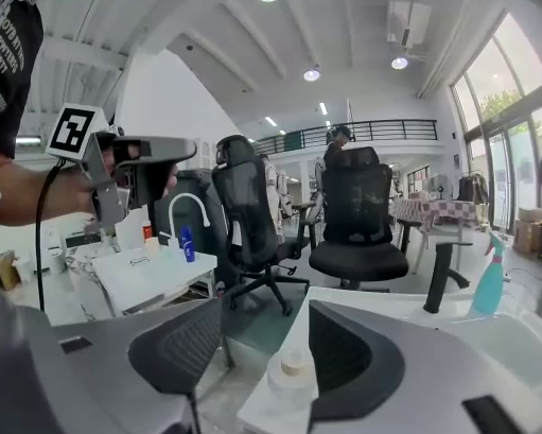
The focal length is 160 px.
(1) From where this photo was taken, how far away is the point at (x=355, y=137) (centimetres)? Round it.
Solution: 539cm
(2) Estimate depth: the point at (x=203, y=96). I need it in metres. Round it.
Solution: 2.62m
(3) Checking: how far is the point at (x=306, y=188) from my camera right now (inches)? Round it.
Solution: 245in
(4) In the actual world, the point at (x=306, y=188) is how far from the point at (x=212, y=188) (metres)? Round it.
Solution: 5.42m
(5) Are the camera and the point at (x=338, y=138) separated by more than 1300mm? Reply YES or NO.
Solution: YES
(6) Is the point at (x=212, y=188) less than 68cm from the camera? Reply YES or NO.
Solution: NO
